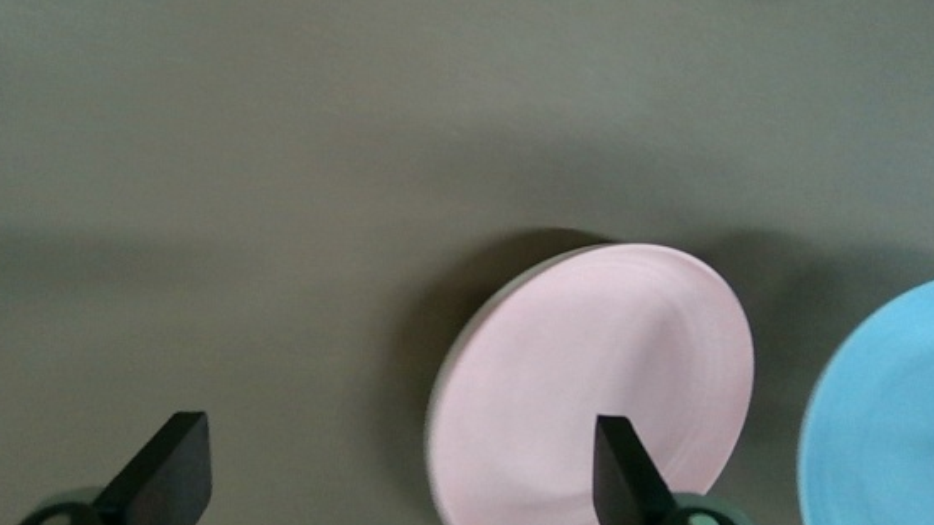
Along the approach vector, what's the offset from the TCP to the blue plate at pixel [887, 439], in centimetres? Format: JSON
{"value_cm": 20.9}
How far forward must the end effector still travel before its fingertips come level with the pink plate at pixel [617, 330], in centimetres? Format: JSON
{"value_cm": 19.7}
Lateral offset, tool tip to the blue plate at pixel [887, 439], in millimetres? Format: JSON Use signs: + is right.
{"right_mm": 272}
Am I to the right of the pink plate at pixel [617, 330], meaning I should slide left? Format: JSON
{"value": false}
